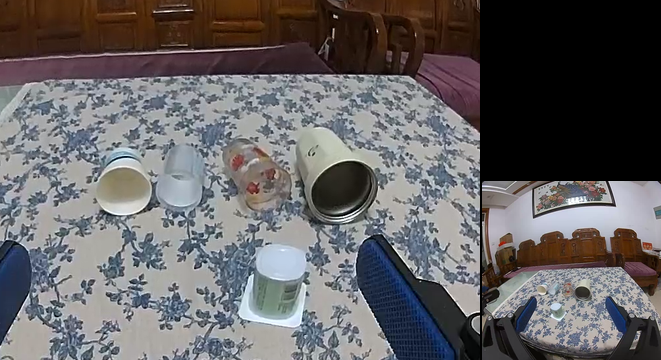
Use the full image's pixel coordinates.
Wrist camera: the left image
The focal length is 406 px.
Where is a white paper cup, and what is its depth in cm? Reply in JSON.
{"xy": [124, 185], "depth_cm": 50.0}
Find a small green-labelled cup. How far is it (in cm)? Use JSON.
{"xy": [279, 283], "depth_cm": 33.6}
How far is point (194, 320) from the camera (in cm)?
36.1
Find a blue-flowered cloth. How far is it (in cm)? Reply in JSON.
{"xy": [170, 345], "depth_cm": 33.6}
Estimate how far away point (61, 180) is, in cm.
57.3
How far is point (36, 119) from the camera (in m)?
0.75
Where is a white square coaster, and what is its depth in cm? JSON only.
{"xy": [252, 313], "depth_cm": 36.8}
